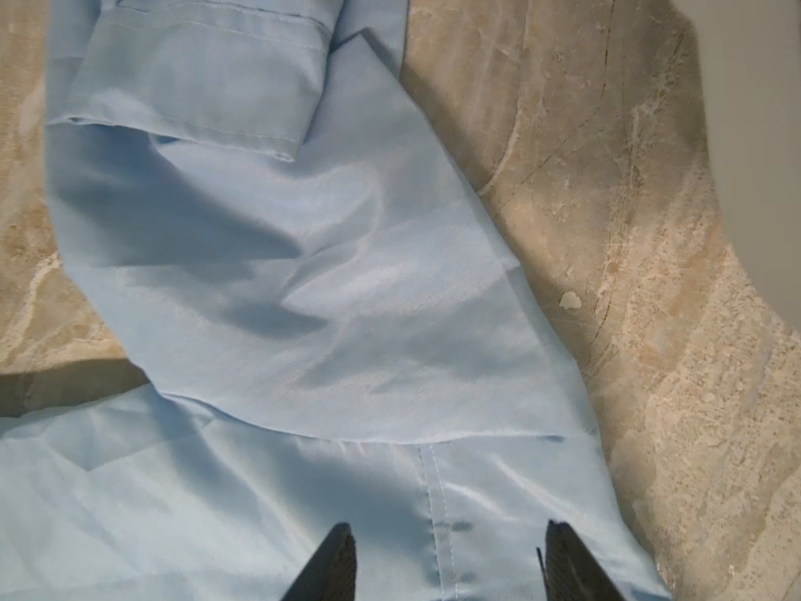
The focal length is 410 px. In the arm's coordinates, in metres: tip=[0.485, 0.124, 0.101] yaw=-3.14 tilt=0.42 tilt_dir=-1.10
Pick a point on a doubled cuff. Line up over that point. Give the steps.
Doubled cuff: pixel (200, 70)
Where the gripper would land: (480, 420)
Offset right in the picture ≈ -0.114 m
Offset up in the picture ≈ 0.135 m
Picture right, in the arm's axes = (cos(yaw), sin(yaw)) = (cos(-3.14), sin(-3.14)) = (-1.000, -0.002)
Picture up, in the arm's axes = (-sin(yaw), cos(yaw)) = (0.002, -1.000)
Move = offset right × picture right + offset up × picture up = -0.114 × (-1.000, -0.002) + 0.135 × (0.002, -1.000) = (0.114, -0.135) m
Goal = tip + move = (0.485, 0.124) + (0.114, -0.135) = (0.599, -0.011) m
Distance to move = √(0.114² + (-0.135)²) = 0.177 m
Already lined up (within 0.02 m)? 0.177 ≥ 0.02, so no
